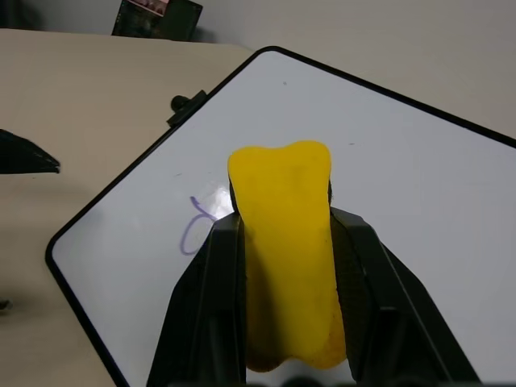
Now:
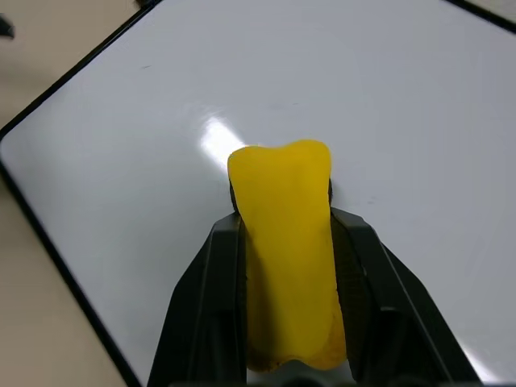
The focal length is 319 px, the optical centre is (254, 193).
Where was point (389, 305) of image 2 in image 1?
on the gripper
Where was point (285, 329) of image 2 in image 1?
moved
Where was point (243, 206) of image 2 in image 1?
moved
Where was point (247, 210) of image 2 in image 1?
moved
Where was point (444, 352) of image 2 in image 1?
on the gripper
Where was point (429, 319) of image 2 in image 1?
on the gripper
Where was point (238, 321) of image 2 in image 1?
on the gripper
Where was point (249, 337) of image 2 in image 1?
on the gripper
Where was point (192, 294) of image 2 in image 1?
on the gripper
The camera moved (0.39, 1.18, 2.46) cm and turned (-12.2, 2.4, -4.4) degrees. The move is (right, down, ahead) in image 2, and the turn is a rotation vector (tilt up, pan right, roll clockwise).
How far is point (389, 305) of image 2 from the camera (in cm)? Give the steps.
Same point in image 1: it moves with the camera, so can't triangulate
Depth by eye ~ 6.3 cm
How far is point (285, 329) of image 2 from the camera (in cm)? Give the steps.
Same point in image 1: it moved, so can't triangulate
Depth by eye ~ 8.6 cm
